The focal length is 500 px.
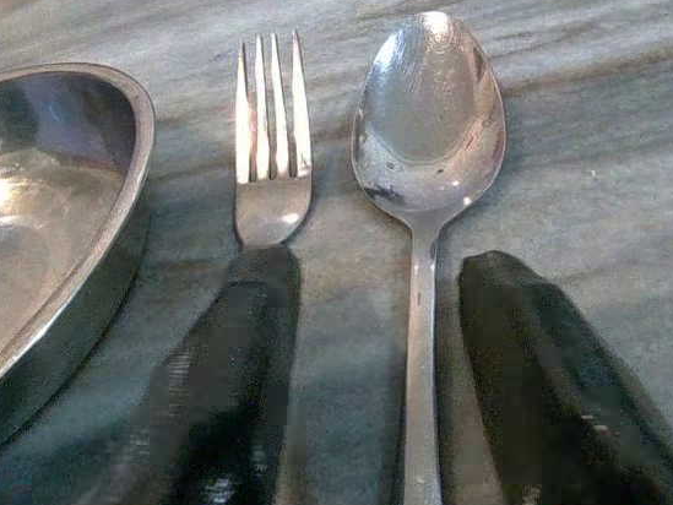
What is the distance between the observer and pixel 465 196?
0.12m

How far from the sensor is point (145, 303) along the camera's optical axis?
0.12 meters

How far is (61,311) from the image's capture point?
9.0cm

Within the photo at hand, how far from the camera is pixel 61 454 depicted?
0.318ft

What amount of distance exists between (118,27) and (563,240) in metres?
0.23

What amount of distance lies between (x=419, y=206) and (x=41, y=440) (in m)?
0.10

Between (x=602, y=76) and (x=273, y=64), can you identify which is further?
(x=273, y=64)

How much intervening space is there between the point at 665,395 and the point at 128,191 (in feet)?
0.34

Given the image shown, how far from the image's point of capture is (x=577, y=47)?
138 millimetres

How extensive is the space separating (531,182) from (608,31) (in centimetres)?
6.6

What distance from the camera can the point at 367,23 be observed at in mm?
177

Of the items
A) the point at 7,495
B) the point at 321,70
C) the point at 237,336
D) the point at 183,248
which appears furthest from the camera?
the point at 321,70

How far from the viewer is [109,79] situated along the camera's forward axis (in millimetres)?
134

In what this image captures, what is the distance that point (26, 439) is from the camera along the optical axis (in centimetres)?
10.0

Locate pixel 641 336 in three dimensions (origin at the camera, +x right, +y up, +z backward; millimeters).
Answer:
(51, -14, -82)

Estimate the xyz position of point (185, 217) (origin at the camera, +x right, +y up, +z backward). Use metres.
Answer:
(-0.040, 0.009, -0.132)

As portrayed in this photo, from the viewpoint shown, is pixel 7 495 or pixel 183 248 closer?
pixel 7 495

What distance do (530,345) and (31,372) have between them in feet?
0.30

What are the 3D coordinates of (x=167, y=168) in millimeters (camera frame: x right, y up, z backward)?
(-50, 25, -147)

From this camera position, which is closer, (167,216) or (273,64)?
(167,216)

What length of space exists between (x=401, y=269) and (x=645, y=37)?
98 mm

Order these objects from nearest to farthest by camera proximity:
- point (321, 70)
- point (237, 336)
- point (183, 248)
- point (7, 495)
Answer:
point (237, 336), point (7, 495), point (183, 248), point (321, 70)

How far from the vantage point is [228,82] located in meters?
0.17
